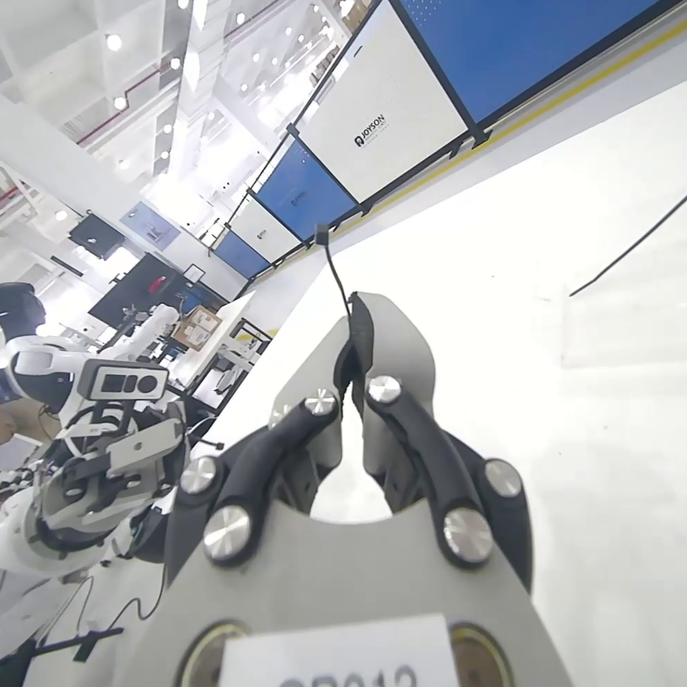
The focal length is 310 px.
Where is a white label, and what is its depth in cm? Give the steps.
Position in the image: (401, 659)
Opposite edges: (223, 658), (452, 658)
Size in pixels = 452 - 223 = 229 px
True size ≈ 3.2 cm
Depth = focal length · true size / size in pixels = 310 · 3.2 / 229 = 4.3 cm
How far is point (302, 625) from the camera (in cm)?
4.7
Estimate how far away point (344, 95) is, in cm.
210.1
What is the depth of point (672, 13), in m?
1.433
